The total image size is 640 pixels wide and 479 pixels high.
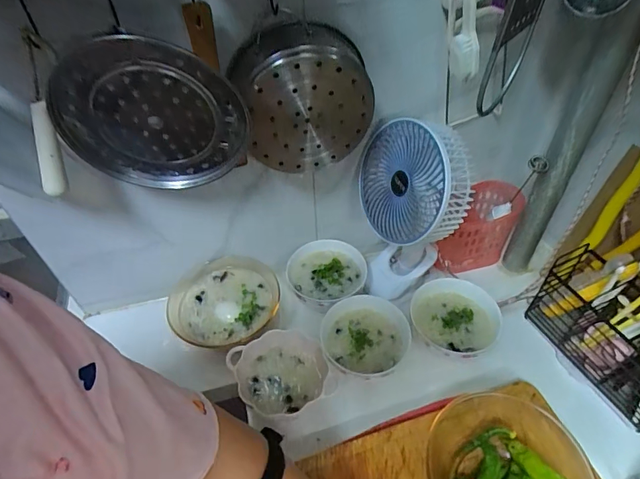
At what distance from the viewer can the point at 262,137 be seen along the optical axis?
0.485m

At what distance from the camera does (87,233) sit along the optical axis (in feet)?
1.952

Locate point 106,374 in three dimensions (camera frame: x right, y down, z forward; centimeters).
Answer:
(-13.3, 8.5, 26.2)

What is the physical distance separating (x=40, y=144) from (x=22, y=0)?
129 mm

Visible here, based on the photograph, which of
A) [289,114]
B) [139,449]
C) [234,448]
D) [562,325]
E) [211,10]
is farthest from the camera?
[562,325]

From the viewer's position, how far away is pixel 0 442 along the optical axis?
0.663ft

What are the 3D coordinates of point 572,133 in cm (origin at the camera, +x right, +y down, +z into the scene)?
(32.8, -13.7, 54.4)

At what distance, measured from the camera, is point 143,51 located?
378 millimetres

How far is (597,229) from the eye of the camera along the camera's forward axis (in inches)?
22.95

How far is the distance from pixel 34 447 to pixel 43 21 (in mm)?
372

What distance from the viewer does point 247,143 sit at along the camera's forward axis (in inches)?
18.93

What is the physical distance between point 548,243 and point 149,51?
2.074ft

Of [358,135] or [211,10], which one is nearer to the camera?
[211,10]

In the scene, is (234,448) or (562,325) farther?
(562,325)

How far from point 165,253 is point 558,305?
599mm

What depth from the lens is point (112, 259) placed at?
2.086 feet

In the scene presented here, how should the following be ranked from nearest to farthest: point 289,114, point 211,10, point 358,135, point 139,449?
point 139,449, point 211,10, point 289,114, point 358,135

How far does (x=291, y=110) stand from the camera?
0.461 meters

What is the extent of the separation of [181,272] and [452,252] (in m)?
0.451

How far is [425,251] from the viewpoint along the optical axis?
0.686 meters

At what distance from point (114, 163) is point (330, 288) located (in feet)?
1.165

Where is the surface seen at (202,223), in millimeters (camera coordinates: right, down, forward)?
(-176, -24, 626)

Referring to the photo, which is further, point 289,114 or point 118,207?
point 118,207
